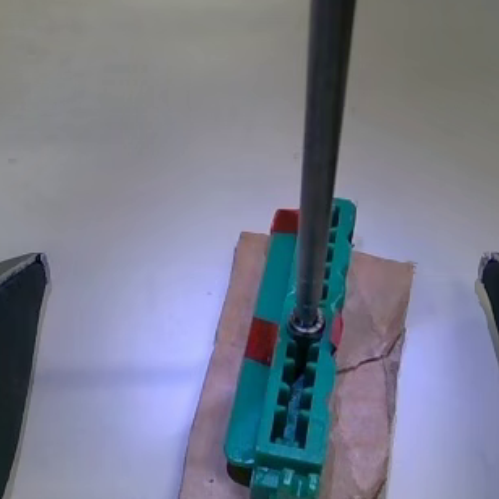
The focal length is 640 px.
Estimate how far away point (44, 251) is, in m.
0.113
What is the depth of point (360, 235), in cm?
11.5
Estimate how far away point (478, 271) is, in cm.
10.8
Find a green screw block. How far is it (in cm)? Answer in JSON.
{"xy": [277, 431], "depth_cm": 8.3}
